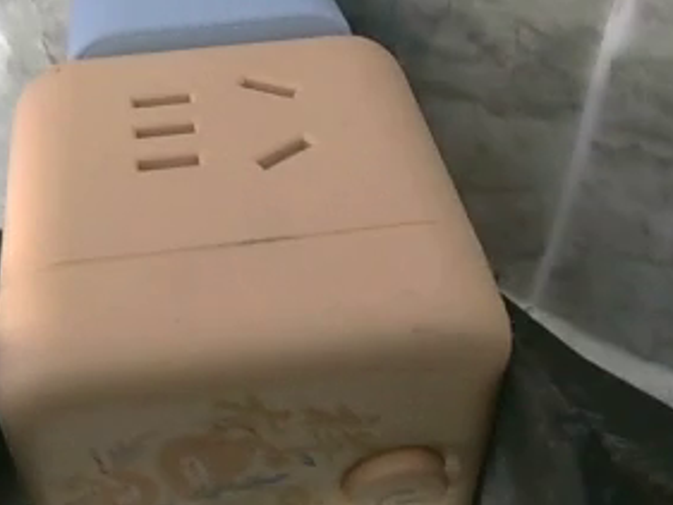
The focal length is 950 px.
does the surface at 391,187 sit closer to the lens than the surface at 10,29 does yep
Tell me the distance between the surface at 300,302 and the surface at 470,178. approx. 6.3 centimetres
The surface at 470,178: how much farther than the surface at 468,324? approx. 5.4 centimetres
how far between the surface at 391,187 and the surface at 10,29 approx. 21.2 centimetres
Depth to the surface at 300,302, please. approx. 10.1 centimetres
